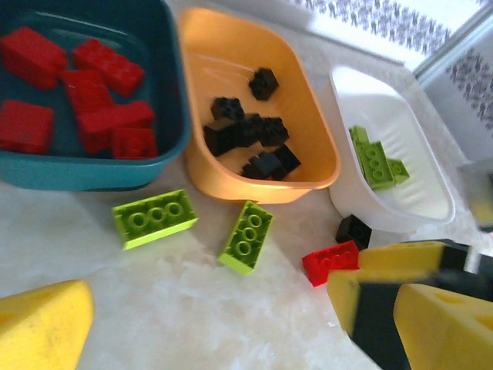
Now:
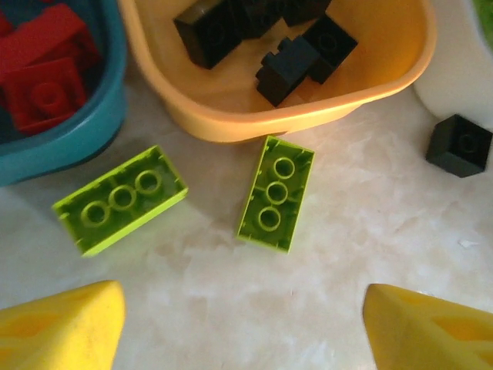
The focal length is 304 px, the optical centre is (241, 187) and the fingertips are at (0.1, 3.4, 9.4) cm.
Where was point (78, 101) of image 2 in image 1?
[151, 152]
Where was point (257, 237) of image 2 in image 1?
[236, 257]
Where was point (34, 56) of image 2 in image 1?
[123, 122]
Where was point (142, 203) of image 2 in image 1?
[167, 220]
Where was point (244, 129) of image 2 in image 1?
[238, 189]
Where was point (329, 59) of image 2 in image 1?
[285, 167]
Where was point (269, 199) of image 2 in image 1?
[244, 236]
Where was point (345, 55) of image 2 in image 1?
[294, 167]
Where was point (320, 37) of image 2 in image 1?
[281, 155]
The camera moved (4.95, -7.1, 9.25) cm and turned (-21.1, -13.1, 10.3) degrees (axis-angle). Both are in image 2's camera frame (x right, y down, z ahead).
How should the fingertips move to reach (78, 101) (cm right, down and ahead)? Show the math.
Same point in image 1: (151, 152)
Lens distortion: small
Corrected for the turn = (151, 152) rotated by (21.1, 13.1, -10.3) degrees = (202, 45)
Parallax in x = 202 - 78 = 124 px
Pixels from centre = 202 - 241 = -39 px
Depth = (focal length * move right - pixels from centre * move ahead) / parallax = (304 * 4.95 - (-39) * 9.25) / 124 = (1504.8 - (-360.75)) / 124 = 1865.55 / 124 = 15.0 cm
Right of the camera = (x - centre x) * depth / focal length = (78 - 241) * 15.0 / 304 = -8.0 cm
Down from the camera = (y - centre y) * depth / focal length = (101 - 187) * 15.0 / 304 = -4.2 cm
From the fingertips = (right, down, depth) - fingertips = (-8.0, -4.2, 15.0) - (0.1, 3.4, 9.4) = (-8.1, -7.6, 5.6) cm
Would the fingertips close on that exact spot? no
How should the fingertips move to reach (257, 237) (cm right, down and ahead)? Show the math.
Same point in image 1: (236, 257)
Lens distortion: small
Corrected for the turn = (236, 257) rotated by (21.1, 13.1, -10.3) degrees = (309, 137)
Parallax in y = 137 - 237 = -100 px
Pixels from centre = 137 - 187 = -50 px
Depth = (focal length * move down - pixels from centre * move ahead) / parallax = (304 * (-7.1) - (-50) * 9.25) / (-100) = (-2158.4 - (-462.5)) / (-100) = -1695.9 / (-100) = 17.0 cm
Right of the camera = (x - centre x) * depth / focal length = (257 - 241) * 17.0 / 304 = 0.9 cm
Down from the camera = (y - centre y) * depth / focal length = (237 - 187) * 17.0 / 304 = 2.8 cm
From the fingertips = (right, down, depth) - fingertips = (0.9, 2.8, 17.0) - (0.1, 3.4, 9.4) = (0.8, -0.6, 7.6) cm
Would the fingertips close on that exact spot? no
